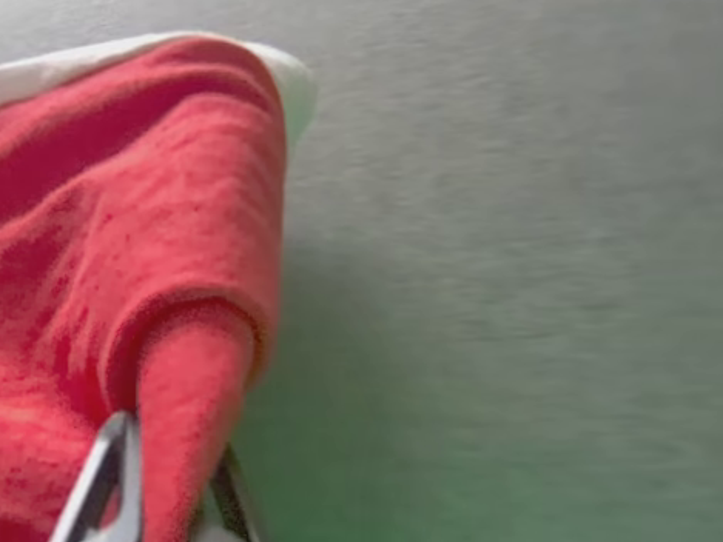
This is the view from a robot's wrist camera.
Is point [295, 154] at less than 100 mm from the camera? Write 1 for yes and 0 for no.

0

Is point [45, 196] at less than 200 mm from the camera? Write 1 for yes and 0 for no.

1

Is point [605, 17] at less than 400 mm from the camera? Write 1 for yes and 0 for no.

1

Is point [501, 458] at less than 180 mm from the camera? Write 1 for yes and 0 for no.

1

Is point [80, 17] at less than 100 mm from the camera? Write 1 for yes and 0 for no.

0

